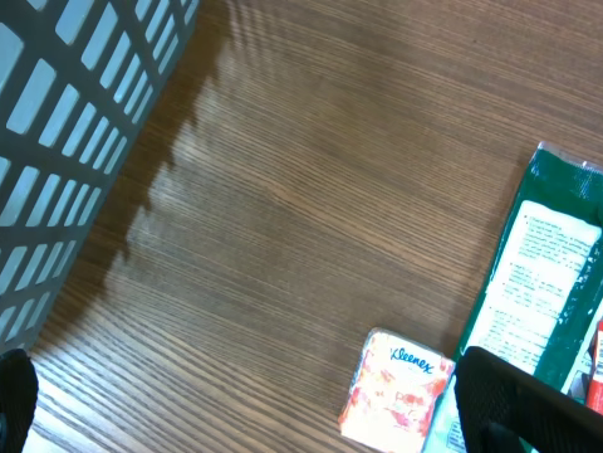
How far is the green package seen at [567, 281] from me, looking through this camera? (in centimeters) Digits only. 27.7
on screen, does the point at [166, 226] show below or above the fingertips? above
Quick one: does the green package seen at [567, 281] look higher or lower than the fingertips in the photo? higher
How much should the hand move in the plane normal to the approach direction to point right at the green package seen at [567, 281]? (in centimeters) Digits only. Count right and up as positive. [21.8, -8.3]
